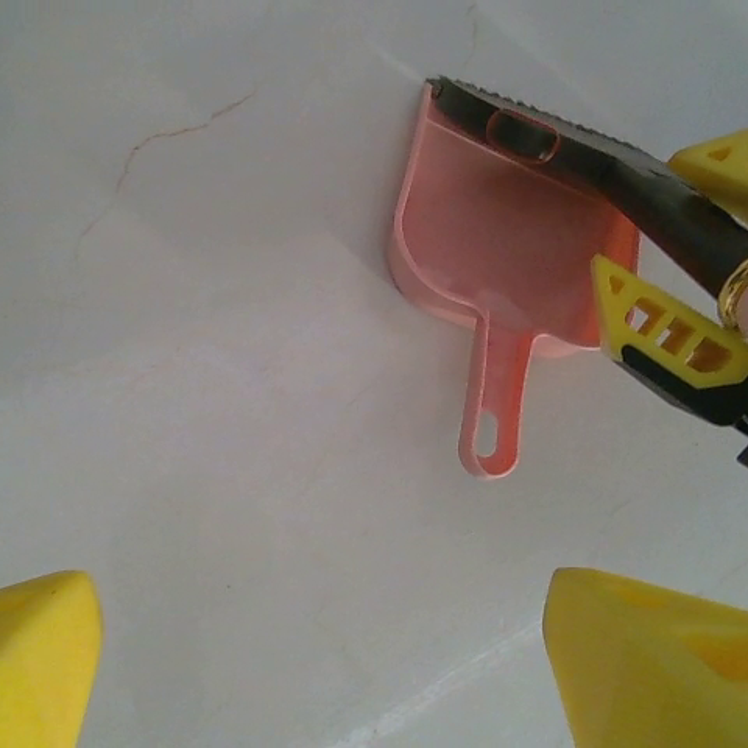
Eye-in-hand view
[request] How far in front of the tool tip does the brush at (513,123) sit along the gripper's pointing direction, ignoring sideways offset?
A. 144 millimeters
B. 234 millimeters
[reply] B
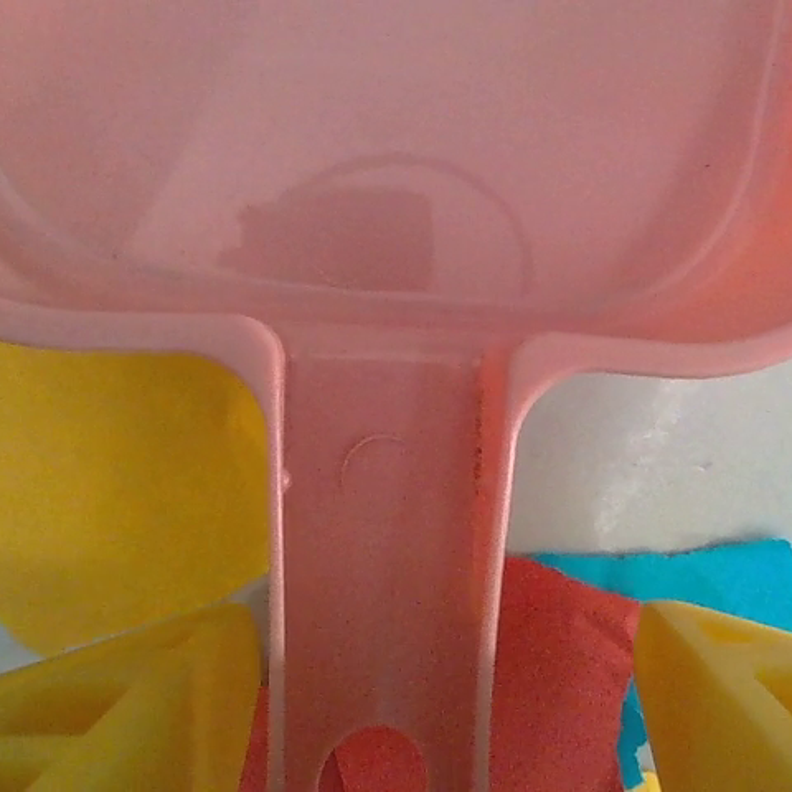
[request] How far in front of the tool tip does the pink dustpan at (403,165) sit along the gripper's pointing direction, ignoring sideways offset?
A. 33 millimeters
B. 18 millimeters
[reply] A
